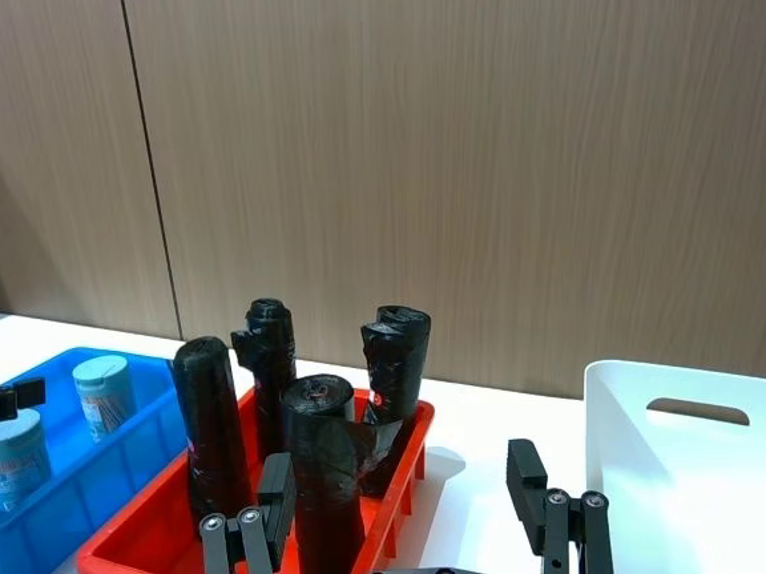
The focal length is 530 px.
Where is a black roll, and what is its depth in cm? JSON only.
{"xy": [218, 484], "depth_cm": 38.8}
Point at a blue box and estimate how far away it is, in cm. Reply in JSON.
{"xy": [16, 546], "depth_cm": 35.6}
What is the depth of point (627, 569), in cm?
39.2
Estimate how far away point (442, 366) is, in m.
0.650
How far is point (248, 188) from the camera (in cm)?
64.5
